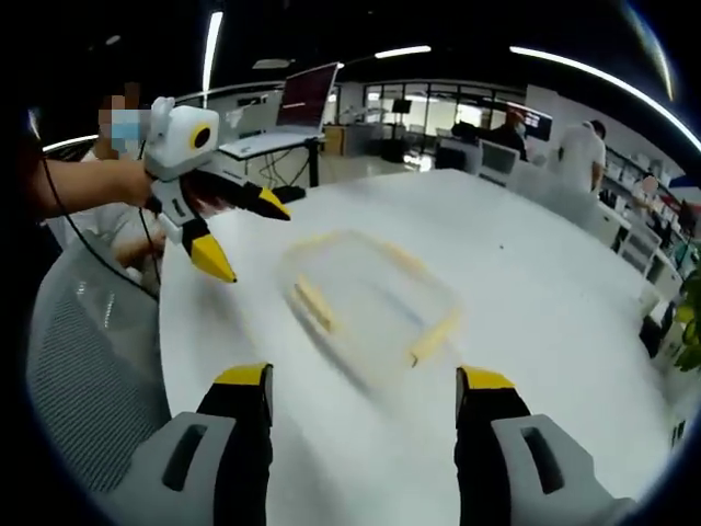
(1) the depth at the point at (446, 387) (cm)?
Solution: 19.3
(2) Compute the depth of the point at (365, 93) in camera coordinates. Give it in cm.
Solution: 461.4
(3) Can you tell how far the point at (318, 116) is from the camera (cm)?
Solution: 57.4
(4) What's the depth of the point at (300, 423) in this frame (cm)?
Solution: 16.2
